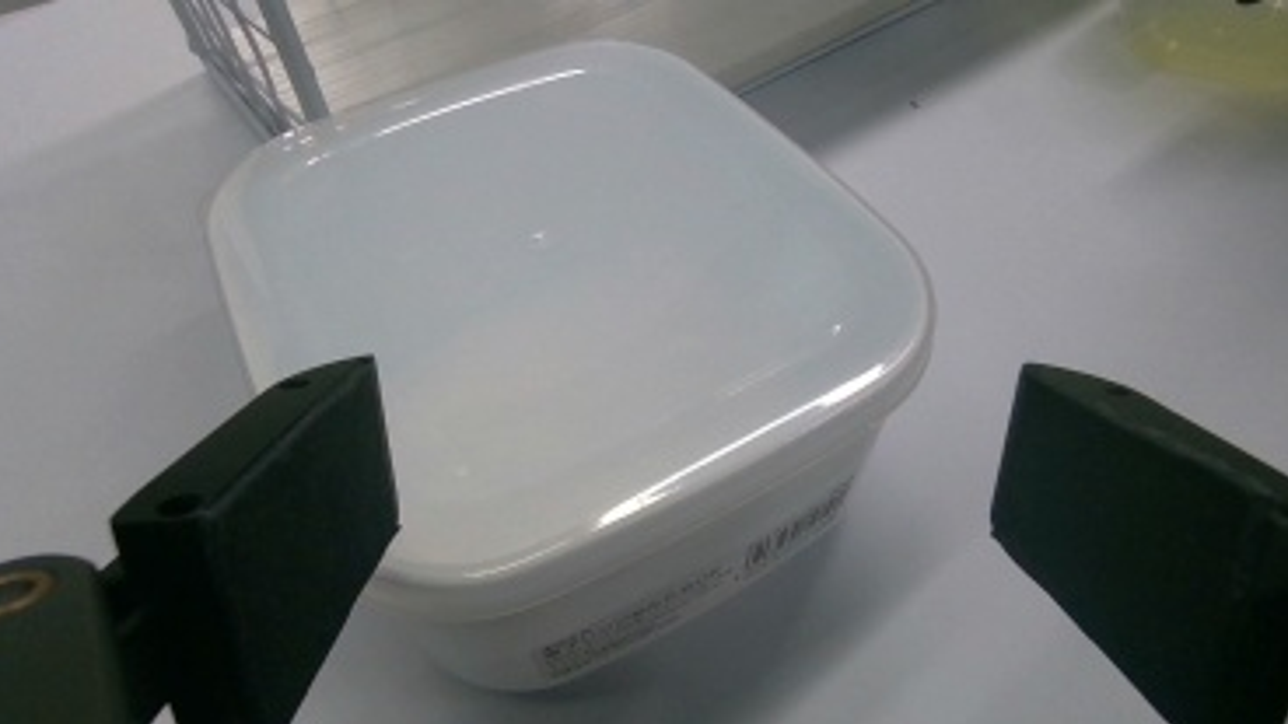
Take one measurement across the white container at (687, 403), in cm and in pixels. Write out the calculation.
Real size ≈ 12.9 cm
Edges: (446, 82), (740, 586)
Size in pixels = sqrt((740 - 446)^2 + (586 - 82)^2) = 583 px
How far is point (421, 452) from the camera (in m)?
0.122
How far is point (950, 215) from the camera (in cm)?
23.7
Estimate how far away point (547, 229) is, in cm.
14.9
